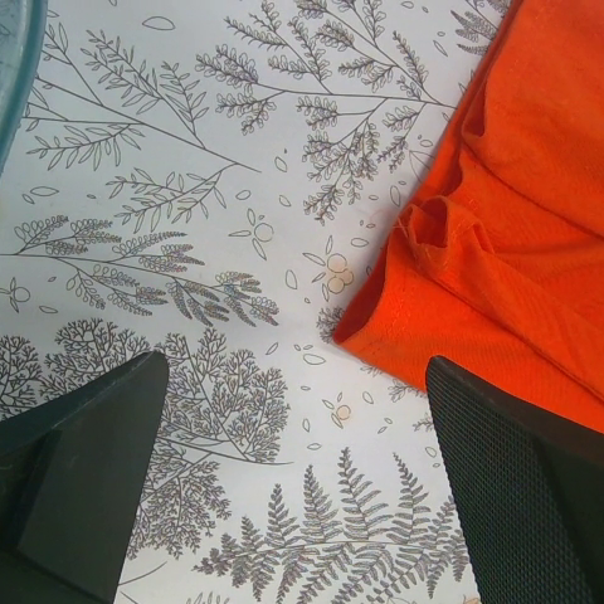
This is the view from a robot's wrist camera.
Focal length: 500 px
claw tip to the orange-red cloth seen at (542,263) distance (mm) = 170
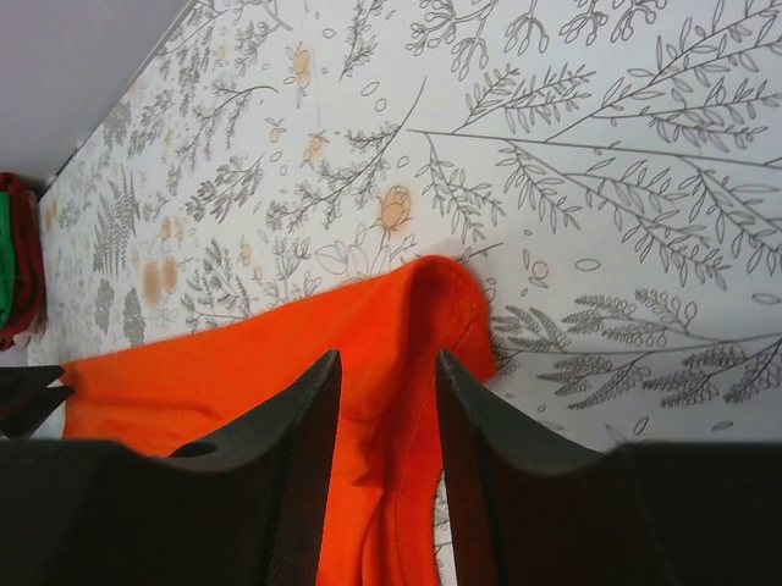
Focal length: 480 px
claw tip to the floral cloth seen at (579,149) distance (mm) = 92
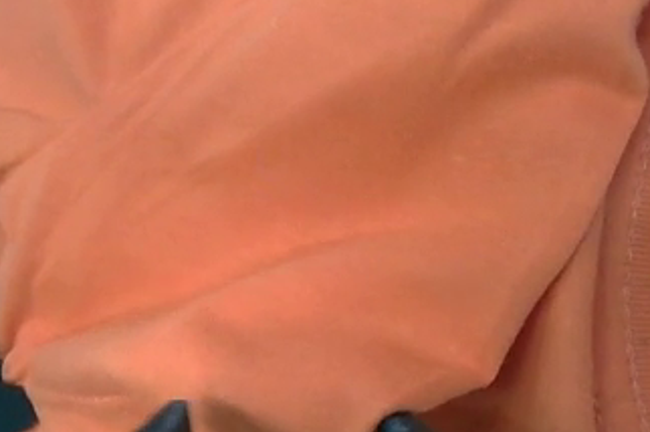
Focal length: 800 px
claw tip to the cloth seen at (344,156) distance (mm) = 56
